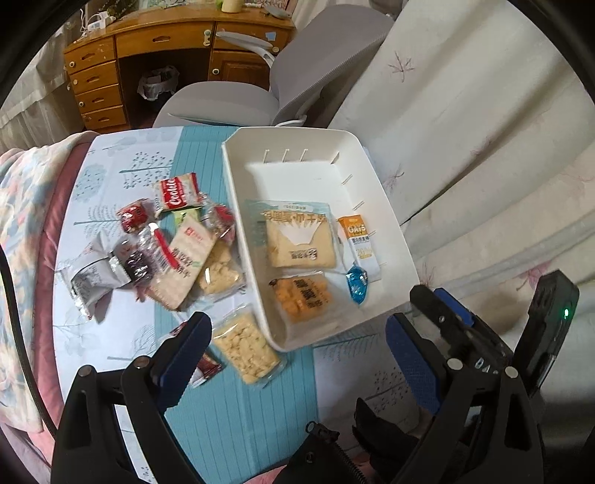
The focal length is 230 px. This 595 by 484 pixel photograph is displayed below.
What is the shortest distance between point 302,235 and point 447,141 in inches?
11.65

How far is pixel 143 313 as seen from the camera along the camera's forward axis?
26.3cm

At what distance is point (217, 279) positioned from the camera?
0.945 ft

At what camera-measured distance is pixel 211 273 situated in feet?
0.940

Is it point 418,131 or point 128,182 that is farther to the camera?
point 418,131

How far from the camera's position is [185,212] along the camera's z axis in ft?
1.019

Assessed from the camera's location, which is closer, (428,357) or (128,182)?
(428,357)

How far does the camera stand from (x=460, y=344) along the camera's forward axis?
112 mm

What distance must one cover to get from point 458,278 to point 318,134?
0.337 meters

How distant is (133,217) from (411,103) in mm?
543

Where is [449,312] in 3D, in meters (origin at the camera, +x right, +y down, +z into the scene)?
(0.114, 0.044, 0.140)

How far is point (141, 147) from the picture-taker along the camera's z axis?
33.3 cm

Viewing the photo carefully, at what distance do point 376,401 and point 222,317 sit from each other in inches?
11.86

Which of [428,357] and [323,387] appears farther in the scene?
[323,387]

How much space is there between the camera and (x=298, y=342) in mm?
240

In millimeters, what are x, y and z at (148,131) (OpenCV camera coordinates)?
(-301, -247, 347)

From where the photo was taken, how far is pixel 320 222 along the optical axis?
1.206 feet
